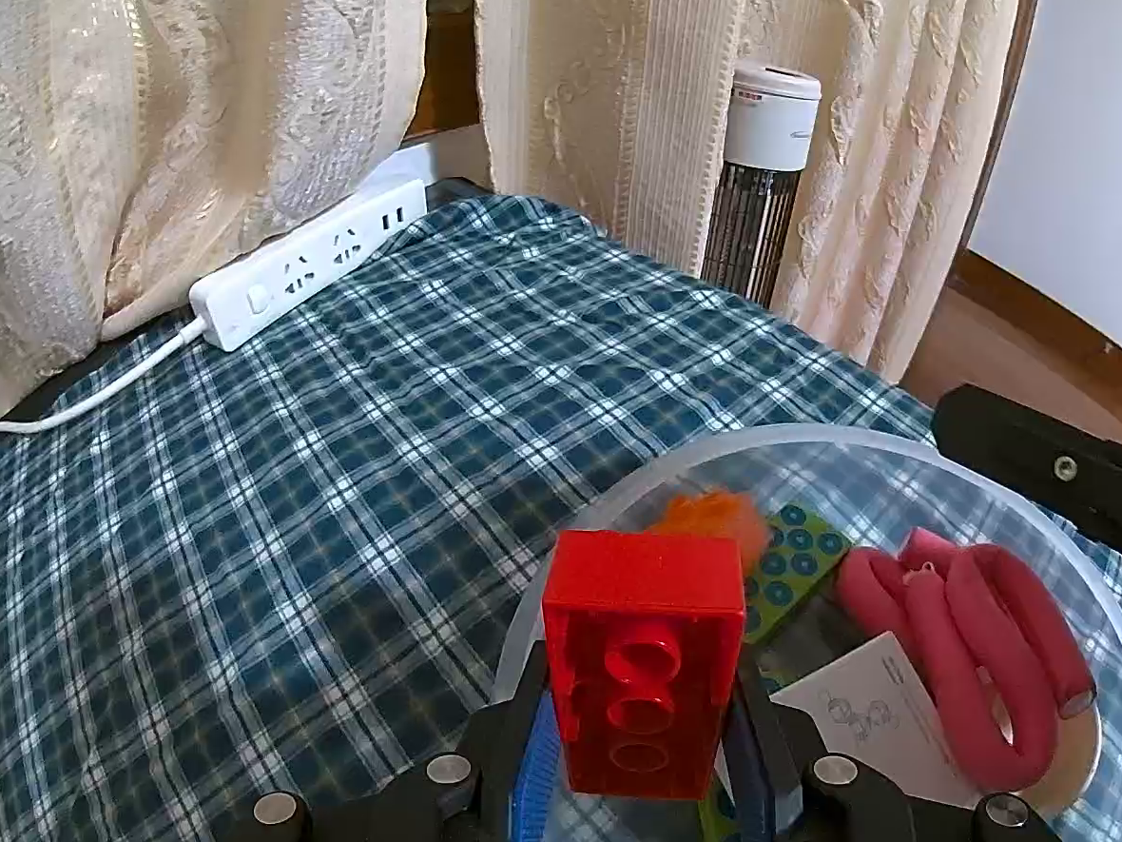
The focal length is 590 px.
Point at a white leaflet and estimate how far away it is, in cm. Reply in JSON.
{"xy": [875, 713], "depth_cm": 14.1}
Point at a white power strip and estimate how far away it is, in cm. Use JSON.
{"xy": [309, 270], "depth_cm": 31.5}
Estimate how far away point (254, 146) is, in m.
0.239
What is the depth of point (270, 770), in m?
0.148
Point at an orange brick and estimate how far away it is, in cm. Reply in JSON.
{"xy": [713, 518], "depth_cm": 18.4}
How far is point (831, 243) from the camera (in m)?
0.938
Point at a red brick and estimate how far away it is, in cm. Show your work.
Pixel: (642, 665)
Edge pixels: (547, 663), (736, 667)
Size in pixels = √((736 − 547)² + (667 − 663)²) = 189 px
Actual size ≈ 3.2 cm
Distance = focal length × actual size ÷ size in pixels = 590 × 3.2 ÷ 189 = 10.0 cm
